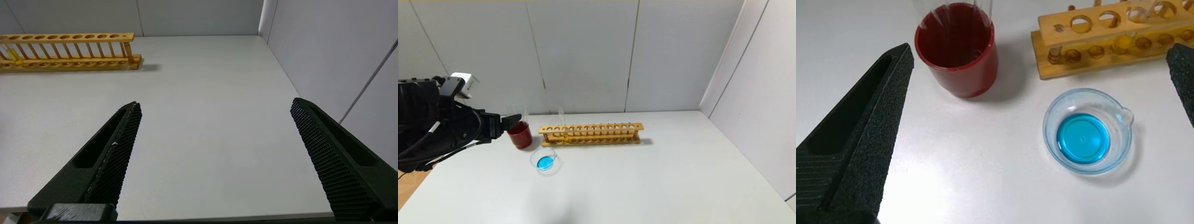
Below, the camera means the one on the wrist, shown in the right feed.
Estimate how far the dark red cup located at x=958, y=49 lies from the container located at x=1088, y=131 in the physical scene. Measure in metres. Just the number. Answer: 0.180
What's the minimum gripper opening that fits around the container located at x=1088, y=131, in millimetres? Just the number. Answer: 98
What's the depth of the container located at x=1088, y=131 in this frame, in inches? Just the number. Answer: 14.6
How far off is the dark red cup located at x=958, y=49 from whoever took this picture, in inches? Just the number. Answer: 15.6
